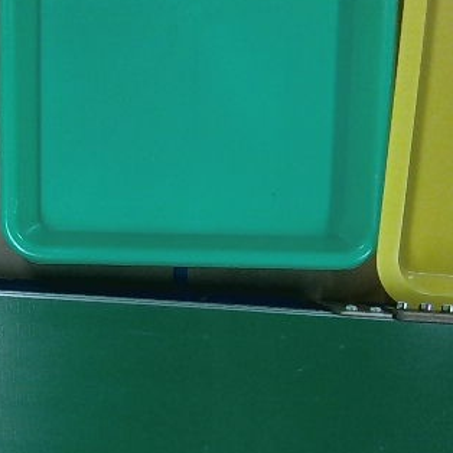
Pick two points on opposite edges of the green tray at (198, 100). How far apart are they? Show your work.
True span ≈ 24.9 cm
Edges: (0, 111), (388, 111)
Apparent span = 388 − 0 = 388 px
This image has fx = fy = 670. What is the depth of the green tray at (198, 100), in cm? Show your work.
Depth = focal length × true span / apparent span = 670 × 24.9 / 388 = 43.0 cm
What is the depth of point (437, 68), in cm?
45.1
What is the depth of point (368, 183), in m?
0.441
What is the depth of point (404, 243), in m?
0.464
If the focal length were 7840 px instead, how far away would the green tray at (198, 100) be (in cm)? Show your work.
Depth = focal length × true span / apparent span = 7840 × 24.9 / 388 = 503.1 cm
